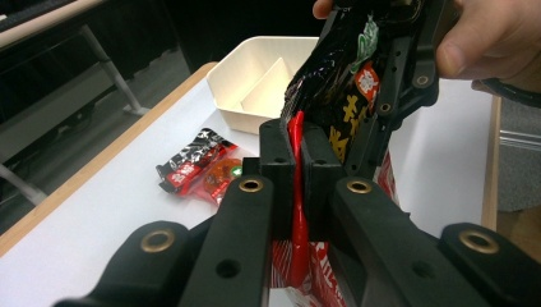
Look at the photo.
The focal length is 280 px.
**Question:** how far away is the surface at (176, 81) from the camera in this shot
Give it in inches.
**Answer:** Depth: 82.3 in.

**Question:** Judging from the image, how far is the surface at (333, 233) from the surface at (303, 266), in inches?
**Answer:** Best guess: 0.7 in.

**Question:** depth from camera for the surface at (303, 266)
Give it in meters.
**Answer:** The depth is 0.089 m.

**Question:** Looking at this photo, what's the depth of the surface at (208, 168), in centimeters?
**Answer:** Estimated at 37.3 cm.

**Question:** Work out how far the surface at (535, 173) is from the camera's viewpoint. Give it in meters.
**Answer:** I'd estimate 0.978 m.

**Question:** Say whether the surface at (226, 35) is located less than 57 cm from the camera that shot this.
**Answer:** nope

